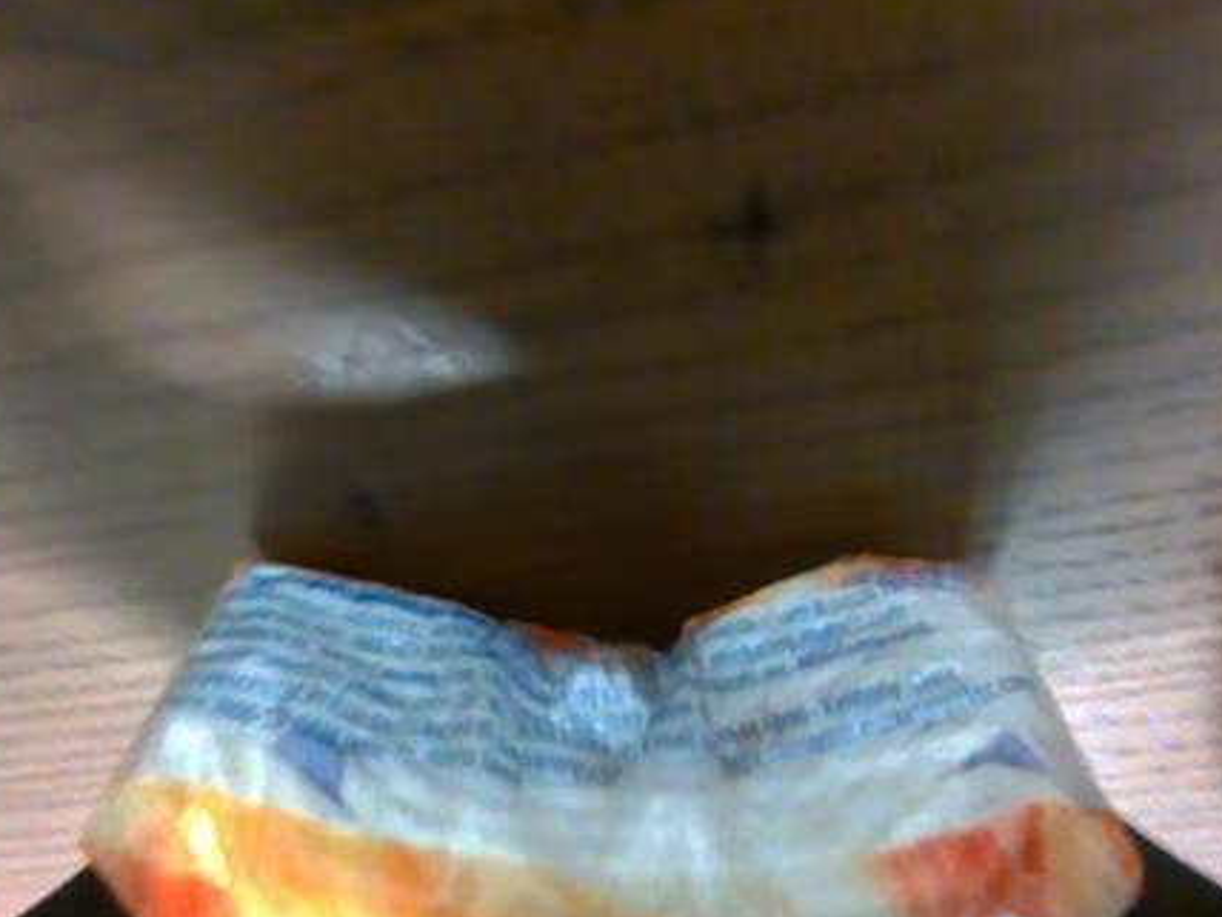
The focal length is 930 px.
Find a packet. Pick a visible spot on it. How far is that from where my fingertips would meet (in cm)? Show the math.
Where the fingertips would meet: pixel (588, 790), depth ≈ 9.5 cm
Packet: pixel (432, 787), depth ≈ 6.5 cm
Forward = object depth - fingertip depth = 6.5 - 9.5 = -3.0 cm
Right of the fingertips ≈ -1.1 cm
Down from the fingertips ≈ -1.1 cm
Straight-line distance = √(forward² + right² + down²) = √((-3.0)² + (-1.1)² + (-1.1)²) = 3.4 cm
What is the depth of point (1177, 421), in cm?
6.7
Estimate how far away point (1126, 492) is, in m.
0.07
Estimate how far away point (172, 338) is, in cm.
6.3
